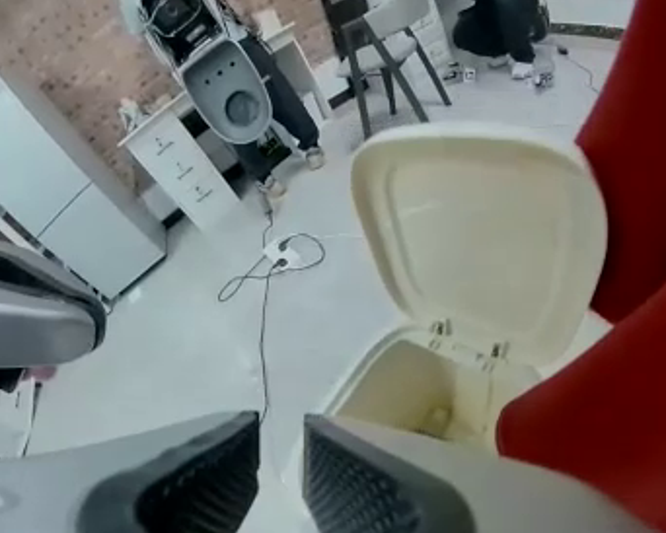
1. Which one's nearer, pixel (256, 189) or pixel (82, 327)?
Pixel (82, 327).
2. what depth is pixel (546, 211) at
Approximately 6.4 in.
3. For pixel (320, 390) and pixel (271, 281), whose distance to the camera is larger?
Pixel (271, 281).
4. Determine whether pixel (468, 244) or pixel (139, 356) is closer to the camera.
Pixel (468, 244).
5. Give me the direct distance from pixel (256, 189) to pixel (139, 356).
Approximately 47.8 in.
